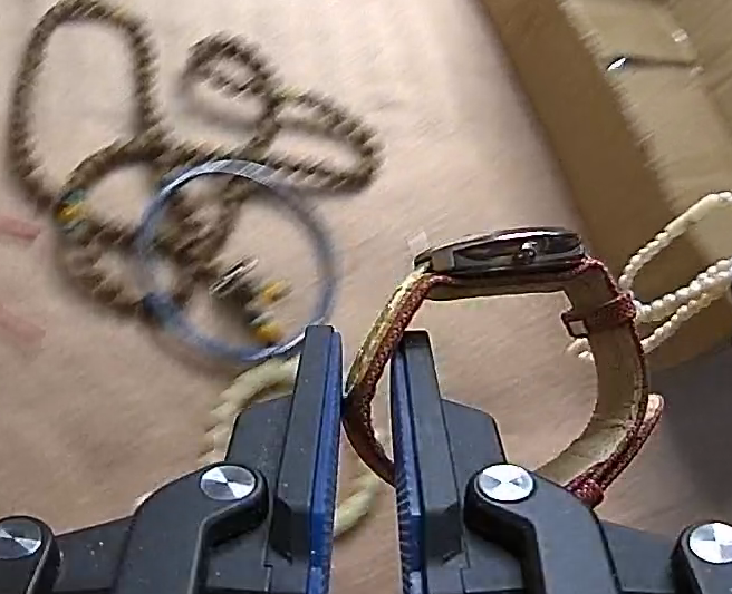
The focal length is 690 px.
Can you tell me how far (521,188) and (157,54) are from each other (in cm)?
16.6

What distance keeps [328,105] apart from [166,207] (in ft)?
0.26

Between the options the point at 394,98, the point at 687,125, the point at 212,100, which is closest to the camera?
the point at 212,100

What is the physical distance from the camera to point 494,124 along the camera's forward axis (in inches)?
12.04

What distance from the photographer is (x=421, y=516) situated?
8.2 cm

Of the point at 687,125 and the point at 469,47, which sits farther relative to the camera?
the point at 687,125

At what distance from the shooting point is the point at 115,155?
228mm

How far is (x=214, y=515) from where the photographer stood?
7.8 cm

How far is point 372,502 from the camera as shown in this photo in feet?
0.72

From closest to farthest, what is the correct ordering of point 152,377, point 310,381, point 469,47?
point 310,381
point 152,377
point 469,47

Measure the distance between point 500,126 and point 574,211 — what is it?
52 millimetres

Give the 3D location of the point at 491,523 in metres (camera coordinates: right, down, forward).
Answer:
(0.015, 0.028, 0.080)

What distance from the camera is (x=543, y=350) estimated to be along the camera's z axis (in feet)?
0.88

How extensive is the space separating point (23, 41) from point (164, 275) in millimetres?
113

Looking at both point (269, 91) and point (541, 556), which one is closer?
point (541, 556)

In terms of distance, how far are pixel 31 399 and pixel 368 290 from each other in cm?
12.3

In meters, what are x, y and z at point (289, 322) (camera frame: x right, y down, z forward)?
(-0.026, 0.009, 0.234)

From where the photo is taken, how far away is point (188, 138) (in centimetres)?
24.6

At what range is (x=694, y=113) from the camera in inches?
14.47

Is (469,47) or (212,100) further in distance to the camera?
(469,47)

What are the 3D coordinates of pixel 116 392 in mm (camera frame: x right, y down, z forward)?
(-77, 32, 203)

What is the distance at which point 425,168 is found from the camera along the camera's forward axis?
280mm

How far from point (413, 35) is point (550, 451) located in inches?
7.86
